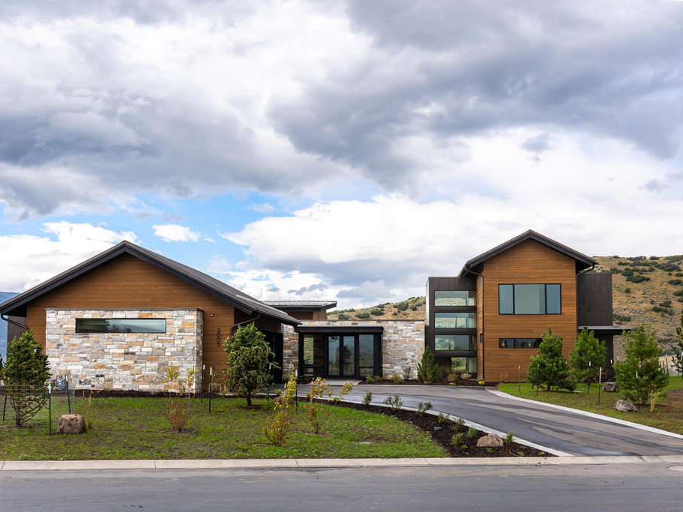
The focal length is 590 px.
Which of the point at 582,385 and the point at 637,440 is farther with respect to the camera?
the point at 582,385

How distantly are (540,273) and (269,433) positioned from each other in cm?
2172

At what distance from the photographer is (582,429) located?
15.0m

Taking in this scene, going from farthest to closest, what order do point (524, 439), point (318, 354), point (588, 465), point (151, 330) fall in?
point (318, 354)
point (151, 330)
point (524, 439)
point (588, 465)

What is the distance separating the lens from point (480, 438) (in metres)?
12.8

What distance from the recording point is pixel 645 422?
53.2 feet

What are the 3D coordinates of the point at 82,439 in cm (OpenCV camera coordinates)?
(-545, 387, 1237)

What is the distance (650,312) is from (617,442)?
2248 inches

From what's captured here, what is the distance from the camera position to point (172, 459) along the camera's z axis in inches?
438

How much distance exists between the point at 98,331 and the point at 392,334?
55.7 feet

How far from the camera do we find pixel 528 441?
43.4ft

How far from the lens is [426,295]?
118ft

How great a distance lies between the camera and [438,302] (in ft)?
112

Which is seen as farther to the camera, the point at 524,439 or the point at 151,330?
the point at 151,330

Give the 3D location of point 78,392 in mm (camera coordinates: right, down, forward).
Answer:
(-9057, 4700, 20217)

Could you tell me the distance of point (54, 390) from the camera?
14.3 m

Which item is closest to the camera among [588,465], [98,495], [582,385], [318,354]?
[98,495]

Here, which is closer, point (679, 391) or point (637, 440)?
point (637, 440)

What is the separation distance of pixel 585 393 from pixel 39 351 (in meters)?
20.0

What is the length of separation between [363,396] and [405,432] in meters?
7.59

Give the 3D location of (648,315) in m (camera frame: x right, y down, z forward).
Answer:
(32.86, 6.44, 62.74)

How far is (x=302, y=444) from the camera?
12.3 meters

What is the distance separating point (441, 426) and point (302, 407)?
497 centimetres
